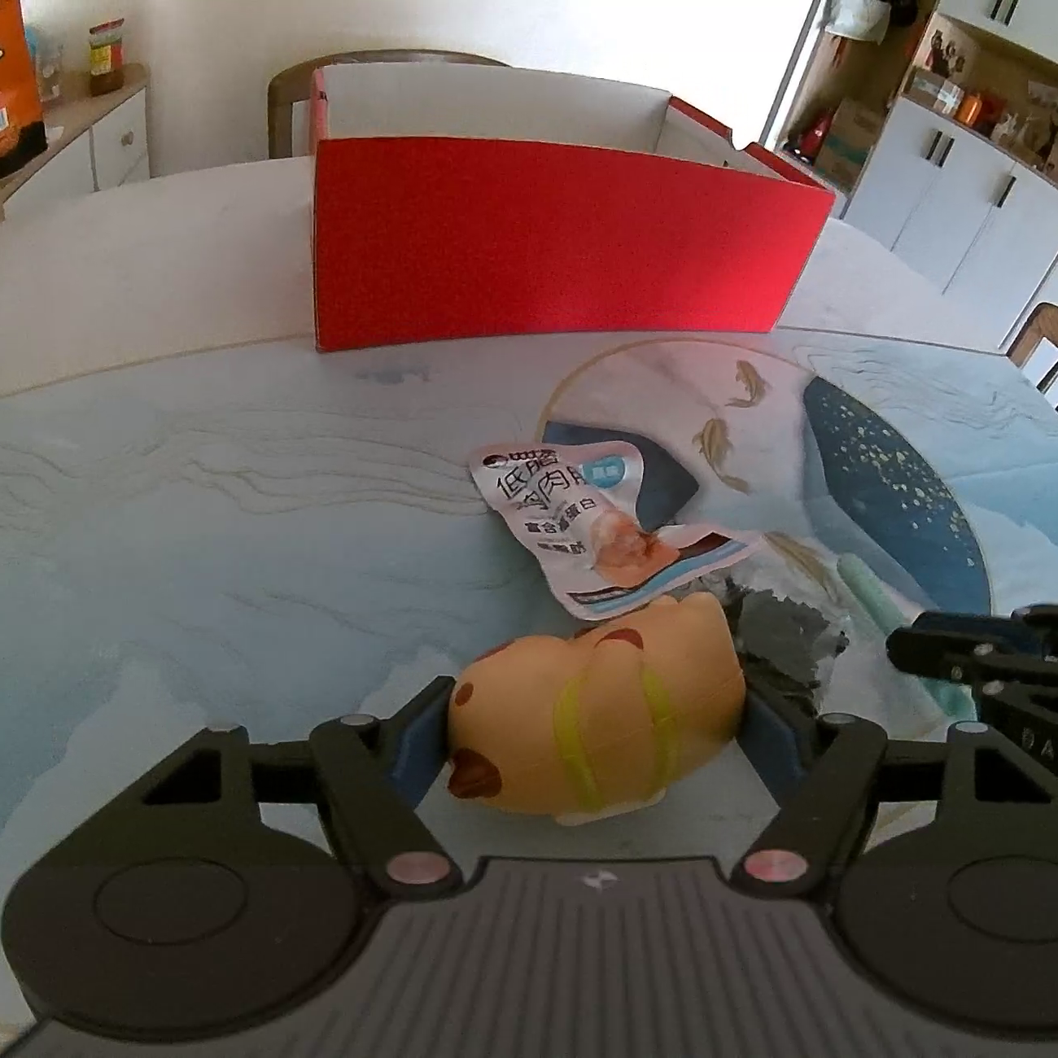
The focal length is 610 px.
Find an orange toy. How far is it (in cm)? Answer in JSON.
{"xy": [596, 714], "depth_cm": 11.9}
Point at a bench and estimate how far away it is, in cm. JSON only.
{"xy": [198, 554], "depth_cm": 18.5}
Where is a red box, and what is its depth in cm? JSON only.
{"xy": [556, 236], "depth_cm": 26.0}
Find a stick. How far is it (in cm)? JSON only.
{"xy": [868, 586], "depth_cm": 25.2}
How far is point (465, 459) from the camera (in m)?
0.243
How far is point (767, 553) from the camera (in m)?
0.250
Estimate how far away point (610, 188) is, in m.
0.246
